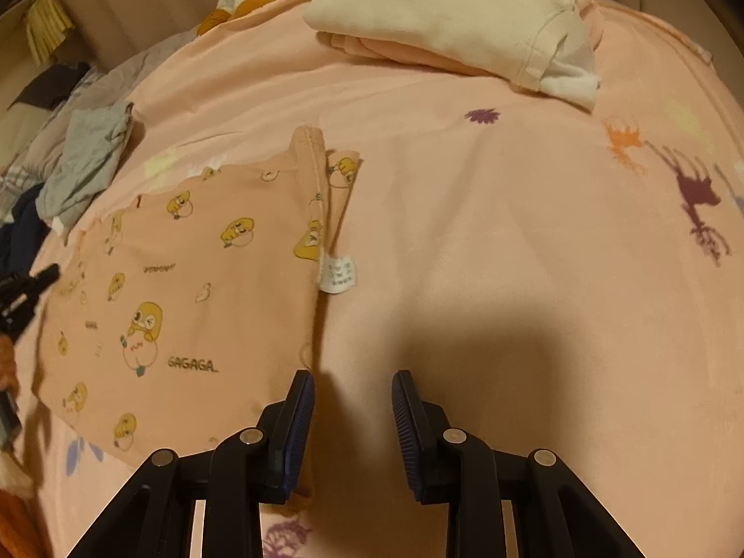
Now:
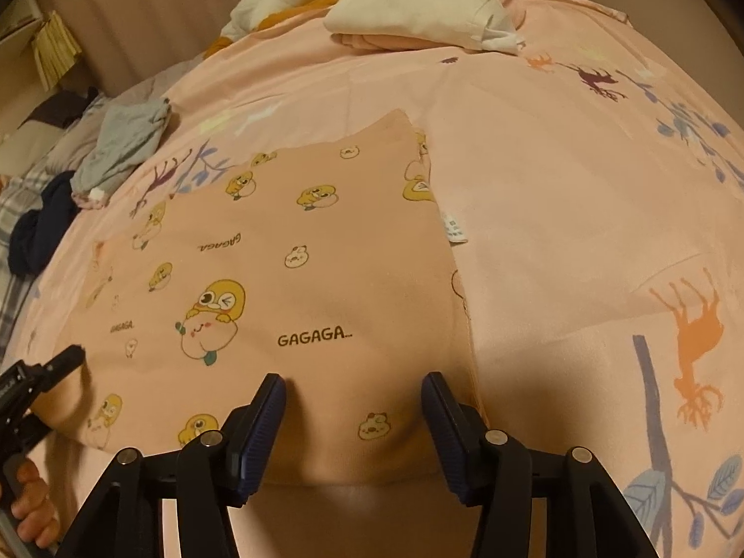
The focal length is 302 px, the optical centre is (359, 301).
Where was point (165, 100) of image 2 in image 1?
[129, 105]
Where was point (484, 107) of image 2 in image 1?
[507, 263]
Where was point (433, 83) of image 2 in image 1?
[437, 167]
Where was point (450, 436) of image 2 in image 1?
on the gripper
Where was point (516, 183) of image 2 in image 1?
hidden
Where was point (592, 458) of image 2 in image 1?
on the gripper
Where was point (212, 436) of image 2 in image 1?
on the gripper
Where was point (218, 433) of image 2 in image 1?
on the gripper
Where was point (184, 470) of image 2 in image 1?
on the gripper
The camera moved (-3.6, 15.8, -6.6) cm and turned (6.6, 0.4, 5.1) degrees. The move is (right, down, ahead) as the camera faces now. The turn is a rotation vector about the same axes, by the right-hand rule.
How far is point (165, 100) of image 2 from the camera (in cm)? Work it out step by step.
Same point in image 1: (129, 105)
Lens distortion: too large to triangulate
Depth by eye ≈ 43.8 cm
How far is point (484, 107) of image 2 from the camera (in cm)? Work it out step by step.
Same point in image 1: (507, 263)
Lens distortion: too large to triangulate
Depth by eye ≈ 20.6 cm
